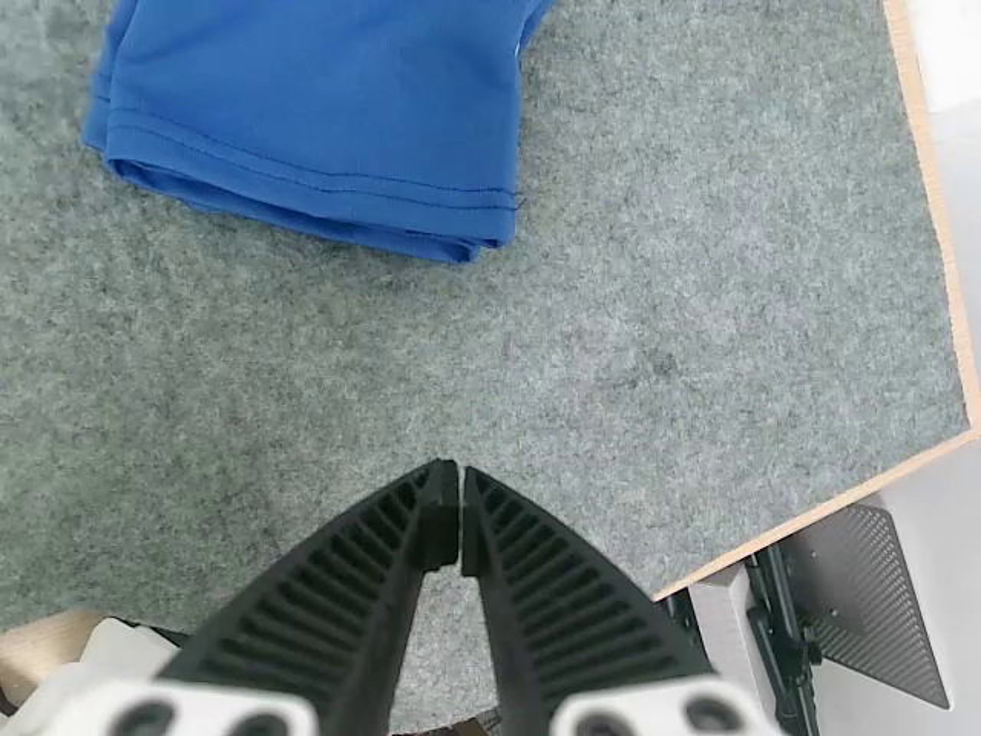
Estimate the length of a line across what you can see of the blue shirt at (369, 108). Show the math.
True span: about 14.1 cm
Opposite edges: (100, 61), (517, 134)
Span in pixels = sqrt((517 - 100)^2 + (134 - 61)^2) = 423 px
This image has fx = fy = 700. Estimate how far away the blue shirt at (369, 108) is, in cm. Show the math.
Depth = focal length * true span / span in pixels = 700 * 14.1 / 423 = 23.3 cm
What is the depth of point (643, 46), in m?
0.318
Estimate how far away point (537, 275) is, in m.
0.302
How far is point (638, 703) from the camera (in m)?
0.074
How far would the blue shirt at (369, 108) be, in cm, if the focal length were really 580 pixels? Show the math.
Depth = focal length * true span / span in pixels = 580 * 14.1 / 423 = 19.3 cm
